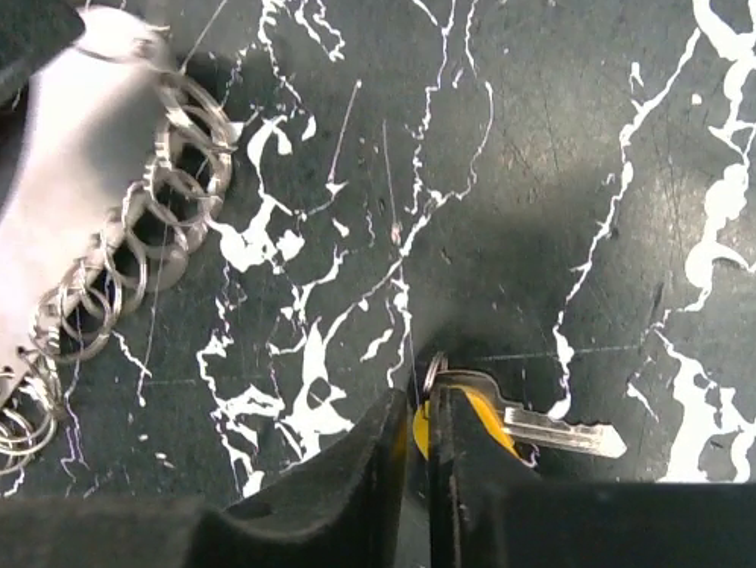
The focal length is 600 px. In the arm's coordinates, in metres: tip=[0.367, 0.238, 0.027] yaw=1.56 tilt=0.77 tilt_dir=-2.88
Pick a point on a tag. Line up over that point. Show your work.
Tag: at (56, 189)
Where the gripper would land: (428, 389)
Error right in the image ≈ -0.111 m
Error up in the image ≈ 0.053 m
Image right, in the arm's axes = (cos(yaw), sin(yaw)) = (cos(1.56), sin(1.56)) = (0.011, 1.000)
Image up, in the arm's axes = (-sin(yaw), cos(yaw)) = (-1.000, 0.011)
Move = error right × image right + error up × image up = -0.111 × (0.011, 1.000) + 0.053 × (-1.000, 0.011) = (-0.054, -0.110) m
New position = tip + move = (0.367, 0.238) + (-0.054, -0.110) = (0.313, 0.128) m
Length of the move = √((-0.054)² + (-0.110)²) = 0.123 m
Already lined up (within 0.02 m)? 0.123 ≥ 0.02, so no
